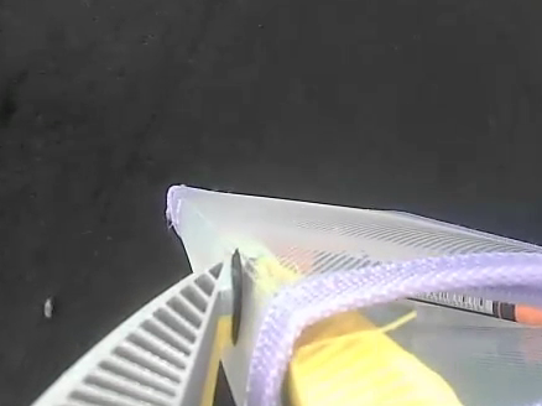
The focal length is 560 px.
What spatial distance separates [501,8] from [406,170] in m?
0.143

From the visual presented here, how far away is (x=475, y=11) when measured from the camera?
0.366 meters

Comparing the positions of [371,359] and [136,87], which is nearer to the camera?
[371,359]

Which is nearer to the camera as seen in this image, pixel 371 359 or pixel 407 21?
pixel 371 359

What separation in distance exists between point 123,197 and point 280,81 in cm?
11.3

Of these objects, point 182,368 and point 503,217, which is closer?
point 182,368

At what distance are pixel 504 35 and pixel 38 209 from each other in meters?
0.307

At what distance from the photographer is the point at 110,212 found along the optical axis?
30.4cm

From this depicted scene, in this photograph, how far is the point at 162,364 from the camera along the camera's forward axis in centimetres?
9.9

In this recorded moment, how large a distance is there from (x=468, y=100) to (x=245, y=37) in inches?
5.76

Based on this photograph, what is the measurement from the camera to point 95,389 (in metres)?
0.092

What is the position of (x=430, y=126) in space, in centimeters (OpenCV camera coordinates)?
(9.9, -4.7, 33.9)

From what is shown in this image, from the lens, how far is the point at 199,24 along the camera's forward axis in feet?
1.112

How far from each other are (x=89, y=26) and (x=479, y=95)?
24.1cm

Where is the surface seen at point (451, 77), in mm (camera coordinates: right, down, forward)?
(116, -81, 351)

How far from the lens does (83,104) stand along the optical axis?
31.8cm

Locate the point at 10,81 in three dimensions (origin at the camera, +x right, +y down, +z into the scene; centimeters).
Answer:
(-14.1, -6.7, 31.7)

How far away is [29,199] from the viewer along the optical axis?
30.2 cm

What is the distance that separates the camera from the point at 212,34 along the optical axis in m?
0.338

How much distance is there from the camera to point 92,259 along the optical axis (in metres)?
0.297

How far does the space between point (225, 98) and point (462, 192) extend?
5.97 inches
